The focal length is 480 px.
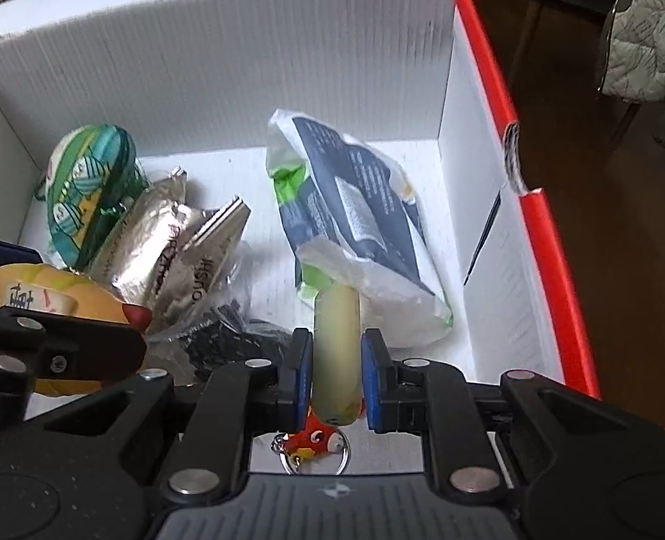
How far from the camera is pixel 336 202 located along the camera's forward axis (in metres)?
0.186

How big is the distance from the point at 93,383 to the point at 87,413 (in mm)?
61

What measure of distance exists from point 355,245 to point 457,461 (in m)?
0.122

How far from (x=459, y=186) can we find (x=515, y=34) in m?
1.662

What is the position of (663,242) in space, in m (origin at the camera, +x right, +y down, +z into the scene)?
(0.899, -0.055, 1.077)

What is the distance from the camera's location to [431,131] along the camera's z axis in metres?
0.273

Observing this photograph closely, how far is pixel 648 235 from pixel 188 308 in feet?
4.183

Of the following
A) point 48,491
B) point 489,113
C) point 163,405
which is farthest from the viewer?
point 489,113

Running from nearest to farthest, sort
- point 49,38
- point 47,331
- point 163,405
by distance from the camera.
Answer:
point 163,405 < point 47,331 < point 49,38

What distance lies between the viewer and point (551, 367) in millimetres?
124

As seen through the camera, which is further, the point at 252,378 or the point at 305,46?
the point at 305,46

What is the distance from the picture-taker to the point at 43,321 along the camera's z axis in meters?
0.110

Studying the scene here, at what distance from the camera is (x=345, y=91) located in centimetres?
24.8

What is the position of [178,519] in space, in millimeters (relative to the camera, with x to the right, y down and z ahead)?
(-19, 31, 51)

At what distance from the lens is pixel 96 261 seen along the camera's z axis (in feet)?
0.731

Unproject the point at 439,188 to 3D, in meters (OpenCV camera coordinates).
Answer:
(0.061, -0.046, 0.265)

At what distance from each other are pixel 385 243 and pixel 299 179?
7.2cm

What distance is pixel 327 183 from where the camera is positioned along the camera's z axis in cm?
19.0

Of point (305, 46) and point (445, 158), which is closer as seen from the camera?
point (305, 46)

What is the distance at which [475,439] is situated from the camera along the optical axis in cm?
6.9

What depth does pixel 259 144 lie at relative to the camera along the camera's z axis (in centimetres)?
28.2

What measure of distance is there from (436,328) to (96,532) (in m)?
0.182

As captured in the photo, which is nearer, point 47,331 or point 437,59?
point 47,331
